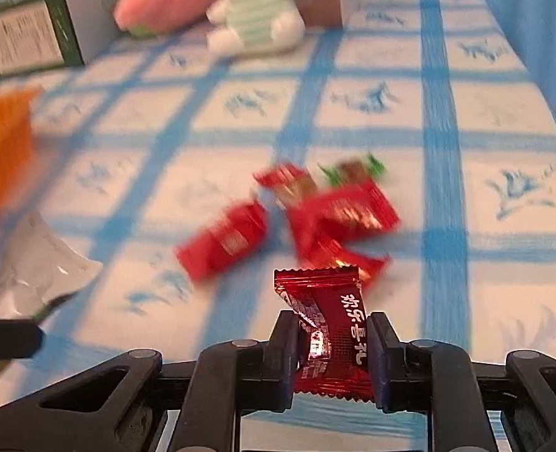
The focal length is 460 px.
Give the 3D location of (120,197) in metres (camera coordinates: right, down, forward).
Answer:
(-0.131, -0.022, 0.371)

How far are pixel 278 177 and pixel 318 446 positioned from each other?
0.189 m

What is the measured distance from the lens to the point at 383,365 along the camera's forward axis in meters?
0.097

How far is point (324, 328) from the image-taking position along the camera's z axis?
140mm

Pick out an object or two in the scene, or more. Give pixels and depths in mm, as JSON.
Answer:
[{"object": "dark red candy", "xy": [326, 323], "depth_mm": 141}]

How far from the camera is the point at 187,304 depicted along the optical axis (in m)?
0.284

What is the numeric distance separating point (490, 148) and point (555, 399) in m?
0.307

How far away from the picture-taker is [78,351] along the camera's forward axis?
0.271 metres

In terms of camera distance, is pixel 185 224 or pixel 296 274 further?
pixel 185 224

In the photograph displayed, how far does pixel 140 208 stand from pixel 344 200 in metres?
0.166

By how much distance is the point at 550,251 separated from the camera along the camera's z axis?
10.15 inches

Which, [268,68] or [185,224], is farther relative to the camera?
[268,68]

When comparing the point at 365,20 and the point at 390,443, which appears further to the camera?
the point at 365,20

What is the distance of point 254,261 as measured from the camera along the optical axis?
0.299 meters

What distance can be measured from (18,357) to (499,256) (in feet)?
0.882

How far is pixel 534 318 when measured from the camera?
0.228 m

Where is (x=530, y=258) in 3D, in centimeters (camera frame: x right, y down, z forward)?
(15.5, 2.1, 25.7)

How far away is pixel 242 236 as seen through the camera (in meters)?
0.287
